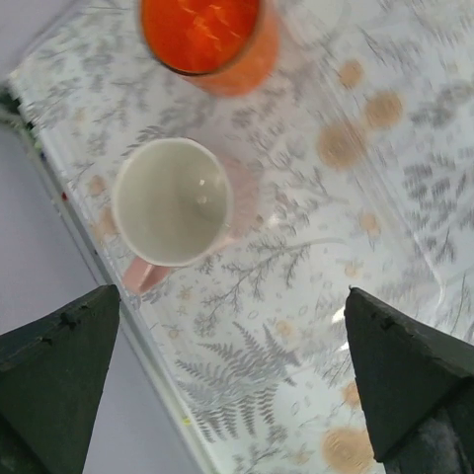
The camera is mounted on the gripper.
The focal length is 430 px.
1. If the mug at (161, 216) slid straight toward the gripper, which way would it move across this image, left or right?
right
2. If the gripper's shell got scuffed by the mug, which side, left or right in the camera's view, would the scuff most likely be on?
left
